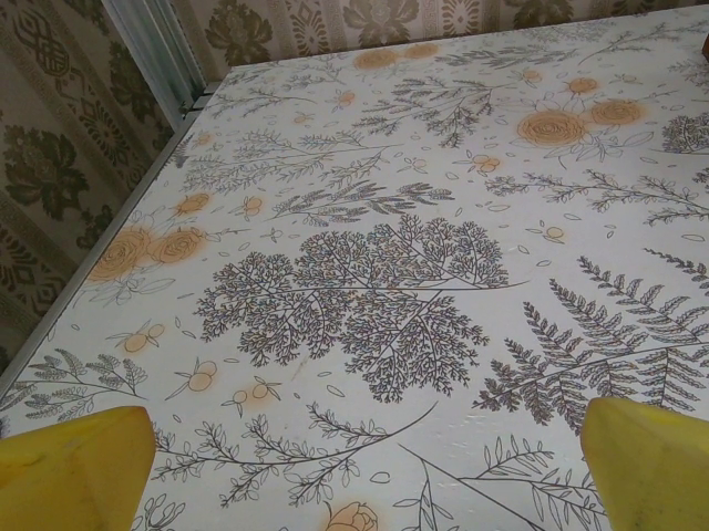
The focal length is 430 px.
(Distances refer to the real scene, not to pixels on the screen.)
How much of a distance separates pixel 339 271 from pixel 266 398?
0.239 feet

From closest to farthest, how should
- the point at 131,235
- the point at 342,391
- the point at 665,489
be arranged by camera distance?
the point at 665,489 < the point at 342,391 < the point at 131,235

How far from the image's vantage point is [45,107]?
12.67 inches

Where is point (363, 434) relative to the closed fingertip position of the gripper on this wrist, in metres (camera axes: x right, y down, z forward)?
(0.000, 0.030, 0.071)

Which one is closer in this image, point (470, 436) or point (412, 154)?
point (470, 436)

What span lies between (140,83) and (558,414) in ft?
1.484

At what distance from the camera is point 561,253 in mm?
204

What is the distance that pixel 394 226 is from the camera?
0.777 ft

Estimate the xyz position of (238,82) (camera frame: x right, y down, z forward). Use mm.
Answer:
(-113, -173, 404)

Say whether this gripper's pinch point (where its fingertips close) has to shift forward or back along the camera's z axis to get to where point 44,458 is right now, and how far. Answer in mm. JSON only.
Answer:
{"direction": "back", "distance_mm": 24}

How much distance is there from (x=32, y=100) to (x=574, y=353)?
38.6cm

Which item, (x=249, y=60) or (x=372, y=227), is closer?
(x=372, y=227)

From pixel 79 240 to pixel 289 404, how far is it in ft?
0.884

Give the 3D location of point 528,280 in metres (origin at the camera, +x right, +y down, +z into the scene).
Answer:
(0.078, 0.007, 0.197)

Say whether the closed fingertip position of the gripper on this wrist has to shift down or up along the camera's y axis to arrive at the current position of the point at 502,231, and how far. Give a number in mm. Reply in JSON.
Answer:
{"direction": "up", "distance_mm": 52}

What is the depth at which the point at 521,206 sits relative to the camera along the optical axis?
230mm

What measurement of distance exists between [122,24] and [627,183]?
428 millimetres

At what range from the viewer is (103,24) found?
0.375 meters

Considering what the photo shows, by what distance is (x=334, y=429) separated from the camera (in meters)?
0.168

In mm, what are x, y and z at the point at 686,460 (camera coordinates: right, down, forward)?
(50, 30, 65)

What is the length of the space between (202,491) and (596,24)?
0.425 meters

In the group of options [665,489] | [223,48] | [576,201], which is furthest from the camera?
[223,48]

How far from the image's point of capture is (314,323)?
0.204 metres

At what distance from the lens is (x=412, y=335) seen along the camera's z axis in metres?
0.190

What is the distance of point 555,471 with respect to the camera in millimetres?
145

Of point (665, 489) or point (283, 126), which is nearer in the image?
point (665, 489)

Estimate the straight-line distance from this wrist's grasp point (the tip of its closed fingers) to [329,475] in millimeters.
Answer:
78
